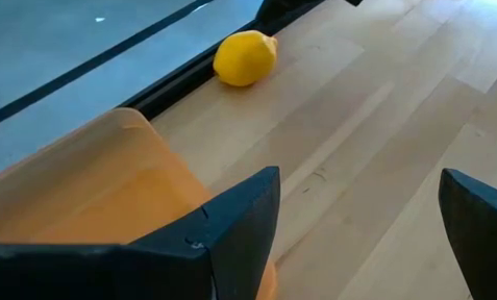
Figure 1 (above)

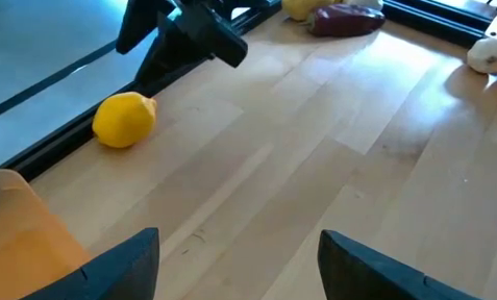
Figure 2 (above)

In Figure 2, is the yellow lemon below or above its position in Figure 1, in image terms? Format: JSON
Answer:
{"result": "below"}
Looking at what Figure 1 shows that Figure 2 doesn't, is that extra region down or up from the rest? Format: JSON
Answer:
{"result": "down"}
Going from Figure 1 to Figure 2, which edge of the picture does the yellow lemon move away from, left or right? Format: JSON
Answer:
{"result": "right"}
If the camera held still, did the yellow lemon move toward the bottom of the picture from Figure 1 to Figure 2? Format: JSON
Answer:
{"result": "yes"}
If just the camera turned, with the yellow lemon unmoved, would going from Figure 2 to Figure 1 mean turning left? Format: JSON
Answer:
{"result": "yes"}
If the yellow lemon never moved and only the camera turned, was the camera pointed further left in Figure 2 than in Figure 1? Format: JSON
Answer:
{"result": "no"}
